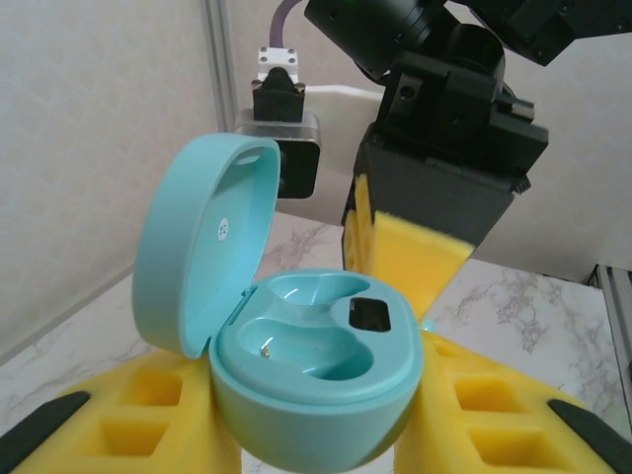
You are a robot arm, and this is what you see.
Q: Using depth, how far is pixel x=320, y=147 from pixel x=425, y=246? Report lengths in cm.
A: 8.1 centimetres
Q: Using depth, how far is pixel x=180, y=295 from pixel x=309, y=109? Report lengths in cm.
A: 14.7 centimetres
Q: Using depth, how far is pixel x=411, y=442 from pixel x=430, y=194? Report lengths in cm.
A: 8.8 centimetres
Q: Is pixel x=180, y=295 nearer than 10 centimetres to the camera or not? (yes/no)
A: Yes
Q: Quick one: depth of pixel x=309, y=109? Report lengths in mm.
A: 187 millimetres
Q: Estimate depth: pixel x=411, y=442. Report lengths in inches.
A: 2.7 inches
